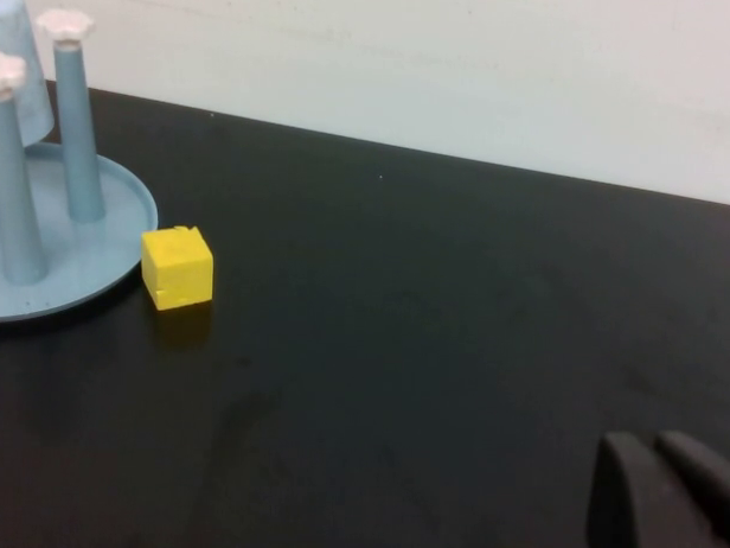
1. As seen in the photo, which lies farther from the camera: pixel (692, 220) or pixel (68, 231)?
Pixel (692, 220)
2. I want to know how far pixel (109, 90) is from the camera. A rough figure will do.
0.53 meters
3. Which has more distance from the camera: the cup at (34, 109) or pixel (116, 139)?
Pixel (116, 139)
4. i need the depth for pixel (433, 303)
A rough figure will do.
0.40 meters
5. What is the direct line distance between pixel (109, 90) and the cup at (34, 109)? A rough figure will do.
0.15 meters
